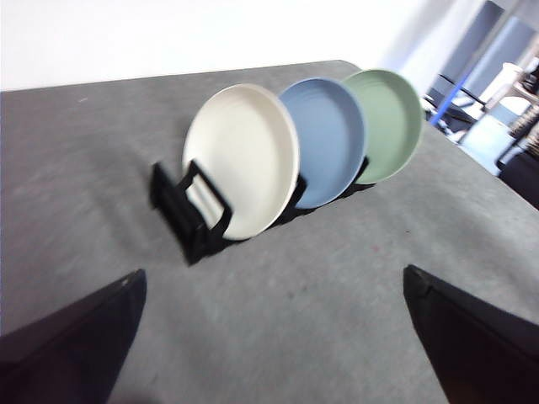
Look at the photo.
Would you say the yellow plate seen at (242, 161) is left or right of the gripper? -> left
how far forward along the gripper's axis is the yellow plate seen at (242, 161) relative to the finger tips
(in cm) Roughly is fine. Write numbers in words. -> forty-one centimetres
